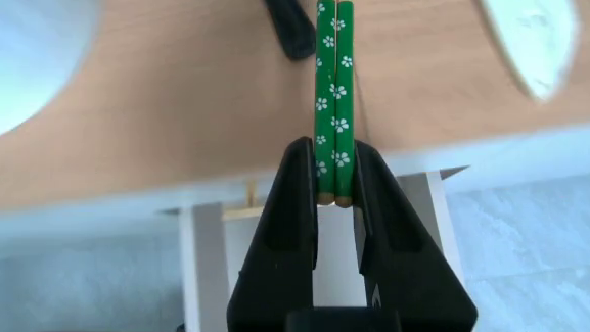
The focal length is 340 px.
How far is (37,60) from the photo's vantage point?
0.185 m

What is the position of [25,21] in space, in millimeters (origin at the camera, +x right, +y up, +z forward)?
(-135, 72, 171)

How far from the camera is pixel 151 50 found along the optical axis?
0.222 metres

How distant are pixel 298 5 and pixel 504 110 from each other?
140mm

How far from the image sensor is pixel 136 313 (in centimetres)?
90.6

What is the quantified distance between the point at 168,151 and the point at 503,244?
0.930 m

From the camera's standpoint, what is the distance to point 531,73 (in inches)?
7.46

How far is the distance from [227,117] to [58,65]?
0.327 feet

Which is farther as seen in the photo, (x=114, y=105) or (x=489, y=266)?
(x=489, y=266)

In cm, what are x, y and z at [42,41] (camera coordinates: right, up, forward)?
(-13.4, 6.7, 18.1)

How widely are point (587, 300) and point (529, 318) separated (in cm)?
15.3

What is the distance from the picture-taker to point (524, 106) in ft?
0.623

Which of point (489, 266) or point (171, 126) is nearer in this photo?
point (171, 126)

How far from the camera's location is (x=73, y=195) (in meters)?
0.201

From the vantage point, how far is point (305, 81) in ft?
0.678

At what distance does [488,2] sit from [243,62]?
156mm

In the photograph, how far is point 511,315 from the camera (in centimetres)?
86.4

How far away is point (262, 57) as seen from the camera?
214 millimetres

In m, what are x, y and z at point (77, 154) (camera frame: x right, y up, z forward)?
(-0.131, 0.007, 0.207)

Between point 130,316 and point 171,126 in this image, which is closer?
point 171,126

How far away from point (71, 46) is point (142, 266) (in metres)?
0.846
